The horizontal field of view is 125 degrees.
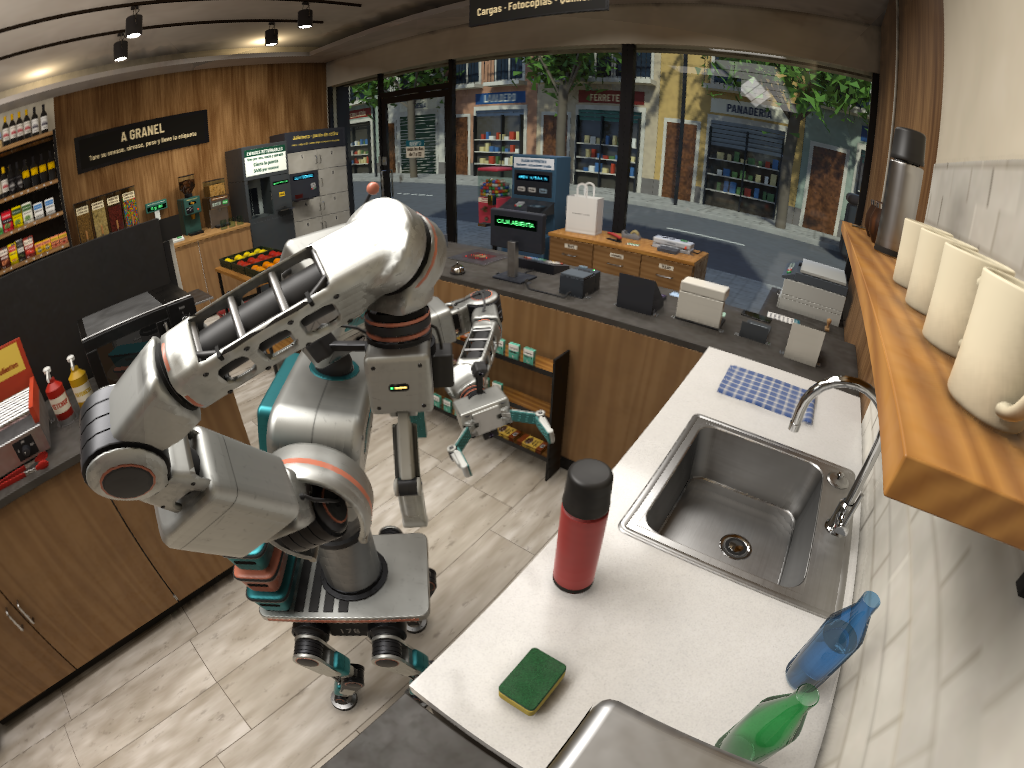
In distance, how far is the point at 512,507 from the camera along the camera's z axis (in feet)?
7.22

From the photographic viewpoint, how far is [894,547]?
0.60 m

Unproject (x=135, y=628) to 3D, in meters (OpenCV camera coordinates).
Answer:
(-1.519, 0.987, 1.277)

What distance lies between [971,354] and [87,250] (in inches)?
91.44

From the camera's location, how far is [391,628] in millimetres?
1099

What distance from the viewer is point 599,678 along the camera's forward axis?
62.6 cm

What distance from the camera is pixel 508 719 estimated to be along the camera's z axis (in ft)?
1.86

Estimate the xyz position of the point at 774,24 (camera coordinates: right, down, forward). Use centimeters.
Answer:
(180.3, -247.0, 219.4)

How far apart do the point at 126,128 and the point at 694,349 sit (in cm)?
557.1

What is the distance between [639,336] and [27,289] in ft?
8.26

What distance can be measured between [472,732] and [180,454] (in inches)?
21.20

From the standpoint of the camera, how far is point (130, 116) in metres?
3.19

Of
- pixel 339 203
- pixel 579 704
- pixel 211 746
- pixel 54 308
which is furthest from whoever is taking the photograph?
pixel 339 203

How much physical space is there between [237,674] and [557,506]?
1617 millimetres

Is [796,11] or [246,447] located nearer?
[246,447]

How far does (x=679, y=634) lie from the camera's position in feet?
2.26

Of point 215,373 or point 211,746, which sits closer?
point 215,373

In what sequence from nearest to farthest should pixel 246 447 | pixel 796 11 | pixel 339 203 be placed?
pixel 246 447
pixel 796 11
pixel 339 203

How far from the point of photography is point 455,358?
102.52 inches

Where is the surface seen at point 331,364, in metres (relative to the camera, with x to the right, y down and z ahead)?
(-0.339, -0.037, 0.837)

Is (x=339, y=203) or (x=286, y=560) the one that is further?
(x=339, y=203)

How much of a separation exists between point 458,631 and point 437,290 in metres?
1.70

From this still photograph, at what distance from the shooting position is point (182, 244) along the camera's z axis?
148.94 inches
